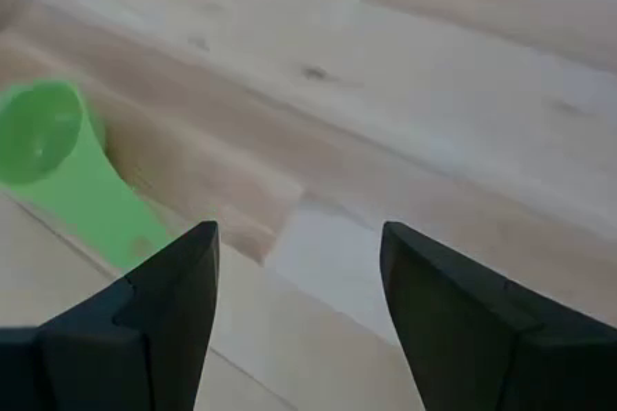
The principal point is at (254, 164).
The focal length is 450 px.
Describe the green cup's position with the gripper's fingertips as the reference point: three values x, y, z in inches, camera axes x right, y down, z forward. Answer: -5.6, -0.9, 6.3
